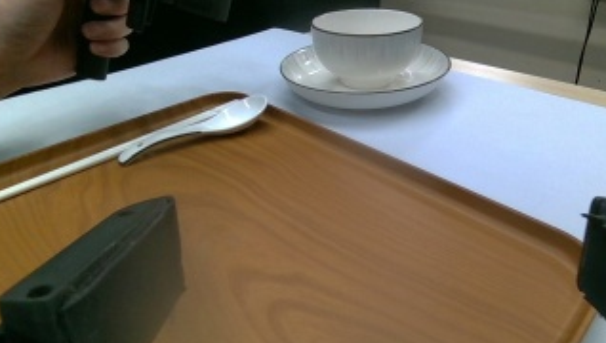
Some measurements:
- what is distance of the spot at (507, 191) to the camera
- 284 millimetres
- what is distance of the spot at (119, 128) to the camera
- 388 millimetres
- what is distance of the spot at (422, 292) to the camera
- 213 millimetres
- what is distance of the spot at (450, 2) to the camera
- 1575 millimetres
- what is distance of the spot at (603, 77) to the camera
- 1307 millimetres
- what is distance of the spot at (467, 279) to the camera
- 218 millimetres
